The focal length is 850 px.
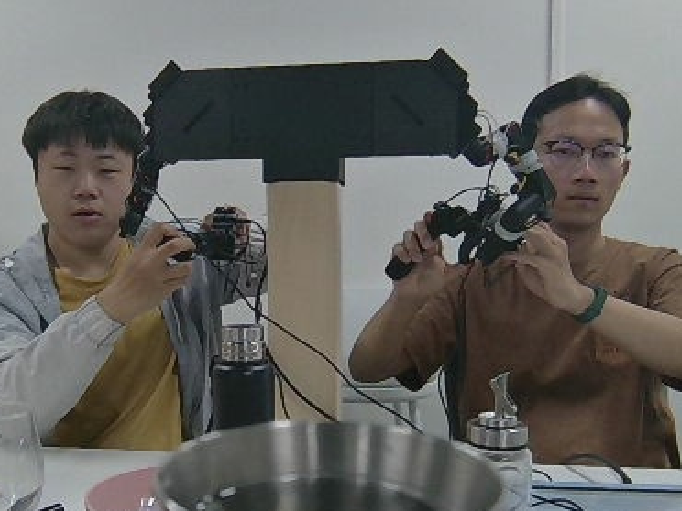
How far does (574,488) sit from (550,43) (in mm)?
1634

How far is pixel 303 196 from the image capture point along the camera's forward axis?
1.13m

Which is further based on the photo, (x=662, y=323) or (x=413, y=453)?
(x=662, y=323)

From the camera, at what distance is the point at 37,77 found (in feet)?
7.98

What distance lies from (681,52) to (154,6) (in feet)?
4.63

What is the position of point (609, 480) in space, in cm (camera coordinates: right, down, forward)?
(33.8, 28.6, 109.8)

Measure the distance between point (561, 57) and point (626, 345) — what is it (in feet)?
4.06

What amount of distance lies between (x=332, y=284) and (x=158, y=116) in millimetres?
324

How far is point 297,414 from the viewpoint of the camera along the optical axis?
3.731 ft

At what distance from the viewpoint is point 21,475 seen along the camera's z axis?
61.9 cm

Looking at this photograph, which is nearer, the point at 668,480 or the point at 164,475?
the point at 164,475

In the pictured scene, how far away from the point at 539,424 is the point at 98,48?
1.64 m

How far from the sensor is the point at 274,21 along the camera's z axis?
2411mm

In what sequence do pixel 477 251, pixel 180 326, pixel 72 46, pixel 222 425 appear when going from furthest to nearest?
pixel 72 46
pixel 180 326
pixel 477 251
pixel 222 425

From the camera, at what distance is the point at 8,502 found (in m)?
0.62

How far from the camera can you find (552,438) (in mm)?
1492

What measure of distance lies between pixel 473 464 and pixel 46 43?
8.058 ft

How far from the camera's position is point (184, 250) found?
3.904ft

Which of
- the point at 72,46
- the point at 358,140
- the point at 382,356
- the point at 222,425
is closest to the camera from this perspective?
the point at 222,425

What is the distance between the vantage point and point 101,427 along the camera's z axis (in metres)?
1.37

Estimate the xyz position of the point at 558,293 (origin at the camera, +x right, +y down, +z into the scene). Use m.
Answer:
(0.311, 0.057, 1.267)

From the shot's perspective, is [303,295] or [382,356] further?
[382,356]

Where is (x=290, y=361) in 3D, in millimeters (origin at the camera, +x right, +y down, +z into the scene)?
(-67, 143, 1138)
